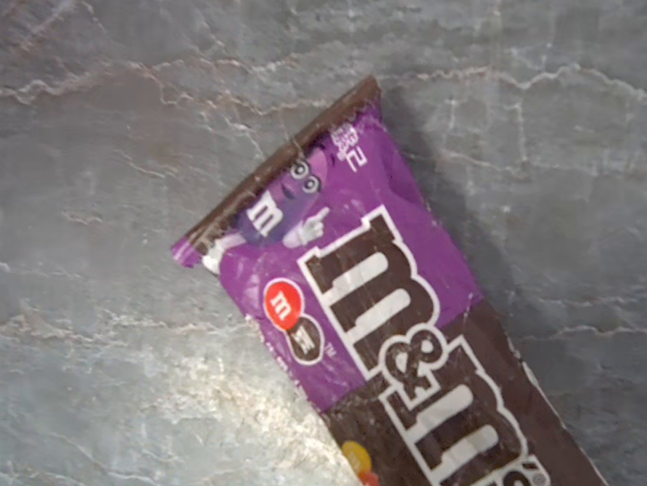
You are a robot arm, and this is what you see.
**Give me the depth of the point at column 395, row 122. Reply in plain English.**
Depth: 12.8 centimeters.

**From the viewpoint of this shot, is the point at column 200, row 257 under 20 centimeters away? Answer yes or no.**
Yes

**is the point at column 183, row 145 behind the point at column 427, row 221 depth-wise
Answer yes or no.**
Yes

